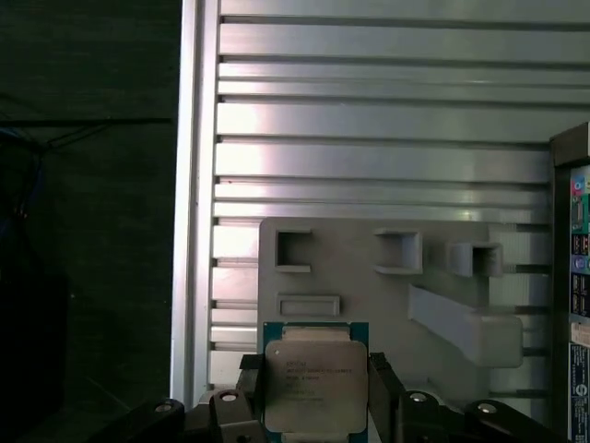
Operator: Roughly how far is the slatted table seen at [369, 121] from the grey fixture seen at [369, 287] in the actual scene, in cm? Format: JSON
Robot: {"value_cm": 16.0}
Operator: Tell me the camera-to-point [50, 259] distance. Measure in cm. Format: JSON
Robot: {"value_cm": 119.7}
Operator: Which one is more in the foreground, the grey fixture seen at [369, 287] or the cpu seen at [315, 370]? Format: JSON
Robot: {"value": "cpu"}
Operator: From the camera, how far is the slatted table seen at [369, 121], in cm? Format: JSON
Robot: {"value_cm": 35.6}
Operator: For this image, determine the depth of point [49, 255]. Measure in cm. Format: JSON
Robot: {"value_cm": 119.8}
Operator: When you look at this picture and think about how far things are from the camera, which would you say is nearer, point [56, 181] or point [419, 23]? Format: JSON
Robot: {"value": "point [419, 23]"}
